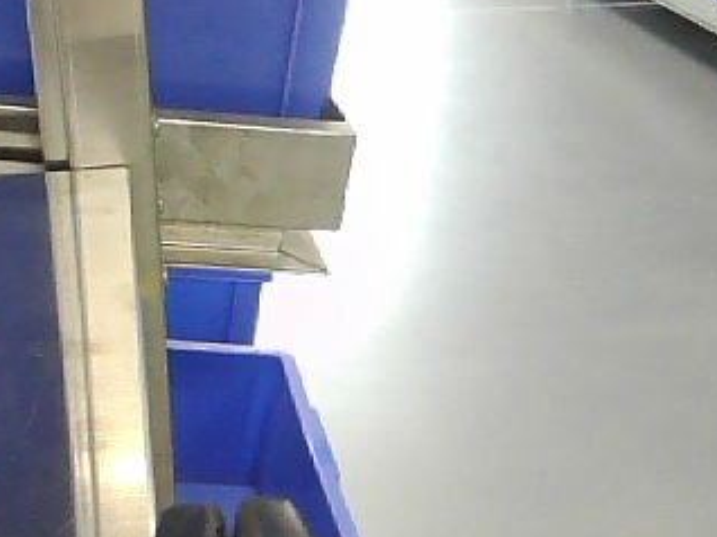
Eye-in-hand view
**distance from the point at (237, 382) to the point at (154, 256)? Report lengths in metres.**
Close to 0.624 metres.

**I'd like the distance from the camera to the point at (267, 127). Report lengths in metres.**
0.706 metres from the camera.

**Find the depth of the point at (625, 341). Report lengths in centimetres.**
Somewhere near 207.6 centimetres.

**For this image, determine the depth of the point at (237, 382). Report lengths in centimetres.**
It's 121.0 centimetres away.

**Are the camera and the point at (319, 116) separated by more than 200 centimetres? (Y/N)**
N

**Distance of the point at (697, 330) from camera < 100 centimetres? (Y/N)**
N

